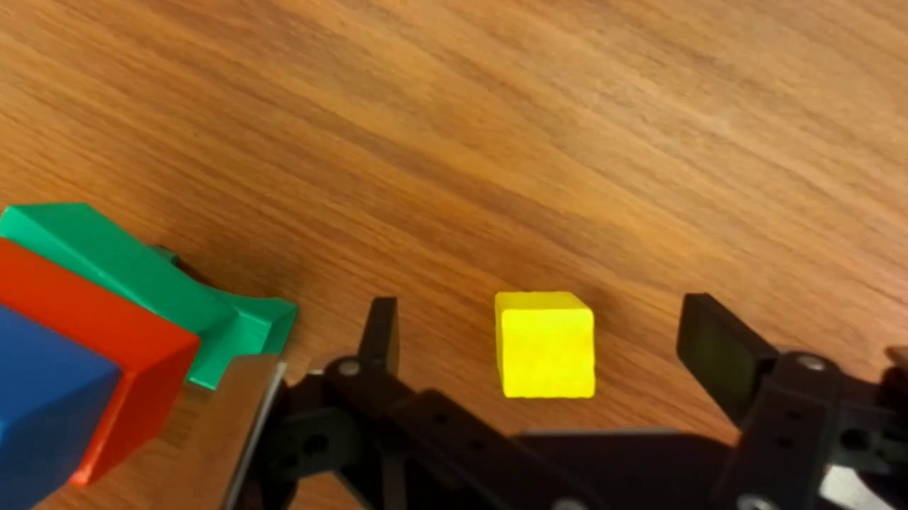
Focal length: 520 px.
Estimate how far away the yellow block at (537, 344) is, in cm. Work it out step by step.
Actual size ~ 3.1 cm
Endpoints: (496, 344), (594, 344)
Apparent size = 594 - 496 = 98 px
Distance from the camera = focal length * actual size / apparent size = 520 * 3.1 / 98 = 16.4 cm
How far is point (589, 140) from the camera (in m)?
0.188
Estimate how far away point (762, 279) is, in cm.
19.2
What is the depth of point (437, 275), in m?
0.196
